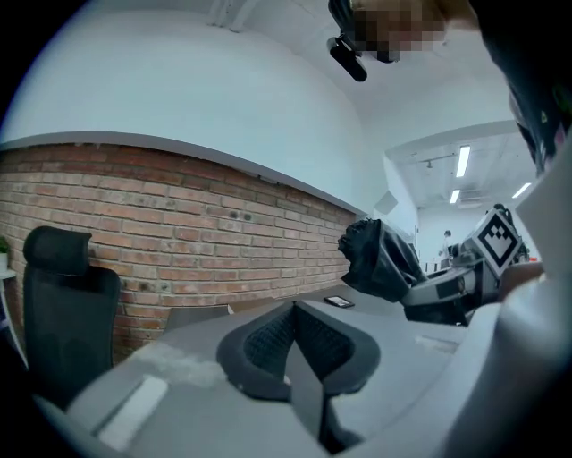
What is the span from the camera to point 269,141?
23.22 inches

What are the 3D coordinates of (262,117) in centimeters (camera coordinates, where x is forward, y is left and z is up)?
(56.8, 13.0, 57.8)

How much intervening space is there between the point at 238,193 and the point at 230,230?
186 millimetres

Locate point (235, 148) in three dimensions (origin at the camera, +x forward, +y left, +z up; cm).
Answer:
(49.6, 22.0, 34.6)

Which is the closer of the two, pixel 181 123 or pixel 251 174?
pixel 181 123

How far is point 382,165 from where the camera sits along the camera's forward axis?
1065mm

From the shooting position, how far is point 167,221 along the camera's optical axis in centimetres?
44.9

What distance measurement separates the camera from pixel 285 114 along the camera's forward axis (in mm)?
654

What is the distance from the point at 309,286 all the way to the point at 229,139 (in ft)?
3.108

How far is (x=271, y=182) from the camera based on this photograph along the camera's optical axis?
2.448 ft

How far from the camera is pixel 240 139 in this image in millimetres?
508

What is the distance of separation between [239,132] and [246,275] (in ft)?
2.210

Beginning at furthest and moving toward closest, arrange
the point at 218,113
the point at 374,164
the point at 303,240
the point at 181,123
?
the point at 374,164 > the point at 303,240 > the point at 218,113 > the point at 181,123

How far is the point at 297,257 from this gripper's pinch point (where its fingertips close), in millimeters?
724

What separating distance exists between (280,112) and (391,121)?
1300 mm

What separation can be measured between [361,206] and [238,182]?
1006 mm

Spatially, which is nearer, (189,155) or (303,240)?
(189,155)

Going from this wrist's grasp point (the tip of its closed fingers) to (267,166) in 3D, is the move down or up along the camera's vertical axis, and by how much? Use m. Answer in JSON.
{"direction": "up", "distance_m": 0.344}

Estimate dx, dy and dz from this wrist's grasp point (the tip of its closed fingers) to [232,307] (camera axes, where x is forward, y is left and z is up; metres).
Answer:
(0.366, 0.228, -0.258)

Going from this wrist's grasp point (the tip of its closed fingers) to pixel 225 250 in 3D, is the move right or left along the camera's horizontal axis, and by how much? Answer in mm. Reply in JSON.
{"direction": "left", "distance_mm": 295}

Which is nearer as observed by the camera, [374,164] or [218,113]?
[218,113]

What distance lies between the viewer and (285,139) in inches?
25.39

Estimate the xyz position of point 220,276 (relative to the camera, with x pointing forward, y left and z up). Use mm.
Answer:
(562, 309, -216)

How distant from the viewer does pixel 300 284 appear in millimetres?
826

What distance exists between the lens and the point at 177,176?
18.51 inches

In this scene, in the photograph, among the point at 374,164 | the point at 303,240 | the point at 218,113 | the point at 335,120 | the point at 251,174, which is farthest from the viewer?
the point at 374,164

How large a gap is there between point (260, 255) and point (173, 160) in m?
0.621
